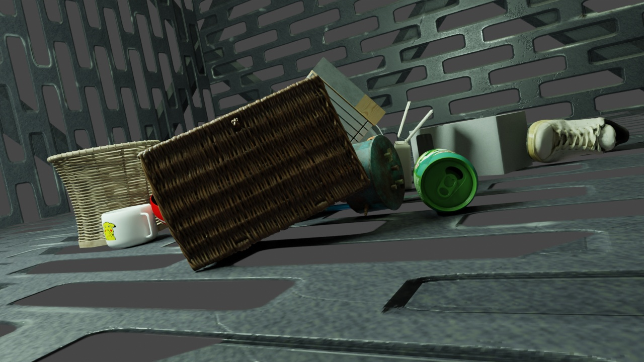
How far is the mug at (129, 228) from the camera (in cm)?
87.8
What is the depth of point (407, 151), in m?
0.945
